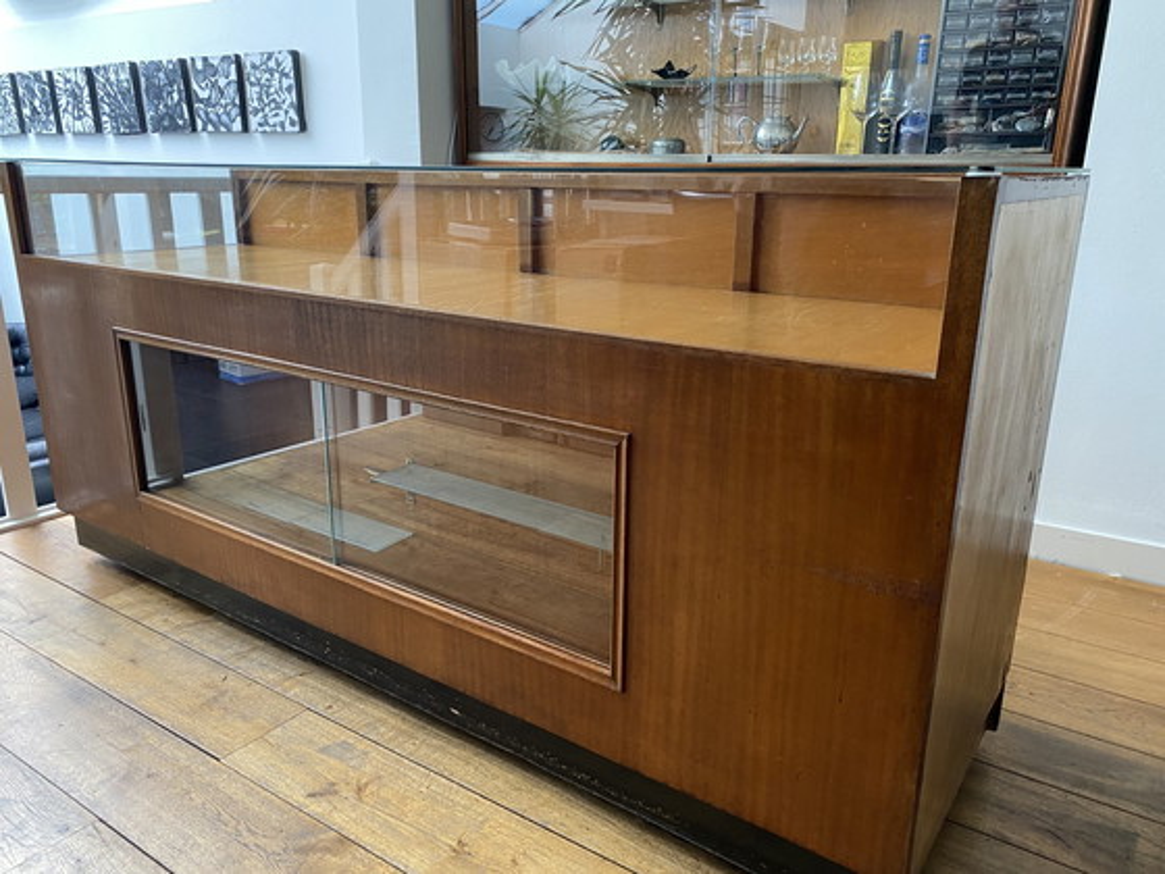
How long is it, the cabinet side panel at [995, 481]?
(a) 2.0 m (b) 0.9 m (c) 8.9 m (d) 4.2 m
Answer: (b)
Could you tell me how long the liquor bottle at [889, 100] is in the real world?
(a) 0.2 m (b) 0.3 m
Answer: (b)
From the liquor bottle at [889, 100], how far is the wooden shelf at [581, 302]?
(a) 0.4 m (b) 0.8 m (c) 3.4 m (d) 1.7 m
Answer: (d)
